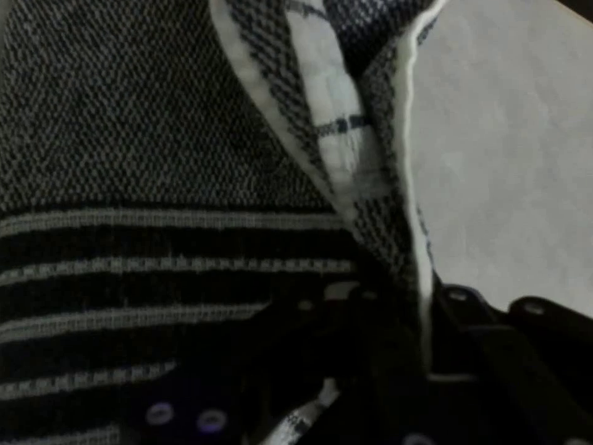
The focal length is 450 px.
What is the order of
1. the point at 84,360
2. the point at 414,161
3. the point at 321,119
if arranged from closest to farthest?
the point at 321,119
the point at 84,360
the point at 414,161

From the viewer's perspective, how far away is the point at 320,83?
0.446ft

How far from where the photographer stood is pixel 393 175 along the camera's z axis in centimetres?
13.5

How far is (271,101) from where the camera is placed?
0.142 meters

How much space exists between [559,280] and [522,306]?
26.1 centimetres

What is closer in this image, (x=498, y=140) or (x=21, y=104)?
(x=21, y=104)

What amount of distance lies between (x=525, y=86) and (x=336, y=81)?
1.031 ft

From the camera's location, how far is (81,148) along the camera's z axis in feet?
0.614

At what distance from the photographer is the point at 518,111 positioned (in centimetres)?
36.8

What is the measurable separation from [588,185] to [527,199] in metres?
0.087

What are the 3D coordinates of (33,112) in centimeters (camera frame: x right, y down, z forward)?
(-10.6, -4.5, 18.7)

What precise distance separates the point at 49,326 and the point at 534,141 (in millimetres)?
364

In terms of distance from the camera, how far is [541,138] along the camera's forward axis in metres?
0.373

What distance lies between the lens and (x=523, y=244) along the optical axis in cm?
33.2

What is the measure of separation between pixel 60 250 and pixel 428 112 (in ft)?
0.829

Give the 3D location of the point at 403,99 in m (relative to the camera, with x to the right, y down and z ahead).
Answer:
(0.032, -0.036, 0.134)

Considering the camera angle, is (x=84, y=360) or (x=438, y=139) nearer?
(x=84, y=360)

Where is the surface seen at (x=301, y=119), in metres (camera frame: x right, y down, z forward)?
(0.001, -0.032, 0.140)

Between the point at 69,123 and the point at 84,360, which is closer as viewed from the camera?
the point at 84,360

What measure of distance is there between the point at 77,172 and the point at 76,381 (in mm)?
79

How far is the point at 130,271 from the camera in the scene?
174 mm

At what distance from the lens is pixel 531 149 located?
36.3 centimetres

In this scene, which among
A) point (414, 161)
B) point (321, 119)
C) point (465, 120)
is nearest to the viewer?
point (321, 119)
